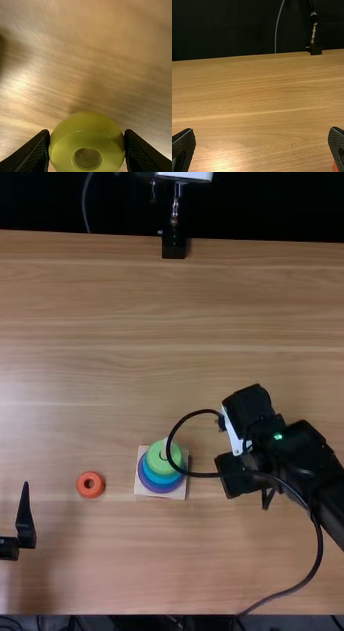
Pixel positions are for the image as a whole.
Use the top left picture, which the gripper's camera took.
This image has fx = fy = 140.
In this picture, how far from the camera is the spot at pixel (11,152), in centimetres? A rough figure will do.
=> Approx. 13 cm
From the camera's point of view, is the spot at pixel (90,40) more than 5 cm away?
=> Yep
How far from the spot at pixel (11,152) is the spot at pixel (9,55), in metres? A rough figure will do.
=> Approx. 0.09 m
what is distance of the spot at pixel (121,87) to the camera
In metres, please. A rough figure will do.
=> Approx. 0.11 m
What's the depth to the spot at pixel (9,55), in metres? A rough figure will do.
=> Approx. 0.11 m
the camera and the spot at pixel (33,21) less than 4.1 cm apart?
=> Nope
